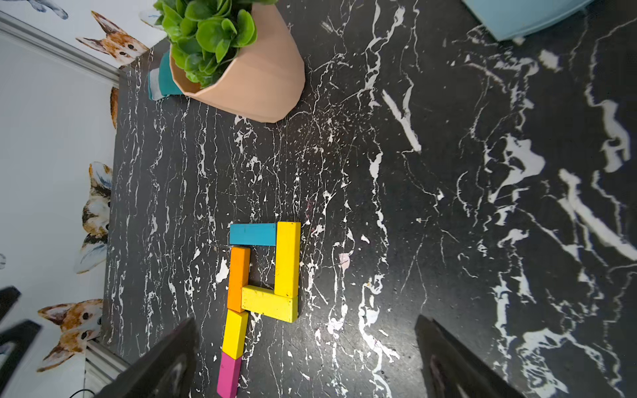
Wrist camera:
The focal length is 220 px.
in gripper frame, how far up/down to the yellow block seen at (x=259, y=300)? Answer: 16.6 cm down
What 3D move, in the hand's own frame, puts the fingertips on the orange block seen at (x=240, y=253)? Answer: 10.7 cm left, 12.7 cm down and 20.5 cm forward
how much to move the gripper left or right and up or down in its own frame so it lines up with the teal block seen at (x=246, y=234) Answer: 9.6 cm left and 10.1 cm down
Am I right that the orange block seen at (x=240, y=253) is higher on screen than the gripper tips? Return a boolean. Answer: true
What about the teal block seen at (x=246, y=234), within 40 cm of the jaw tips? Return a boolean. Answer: true
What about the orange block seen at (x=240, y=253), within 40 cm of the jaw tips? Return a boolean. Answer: true
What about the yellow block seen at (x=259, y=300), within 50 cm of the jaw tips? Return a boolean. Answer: true
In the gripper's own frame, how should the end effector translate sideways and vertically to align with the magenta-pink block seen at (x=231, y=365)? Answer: 11.8 cm left and 26.4 cm down
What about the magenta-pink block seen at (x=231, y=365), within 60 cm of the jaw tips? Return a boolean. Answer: true
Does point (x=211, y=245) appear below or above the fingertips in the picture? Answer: above
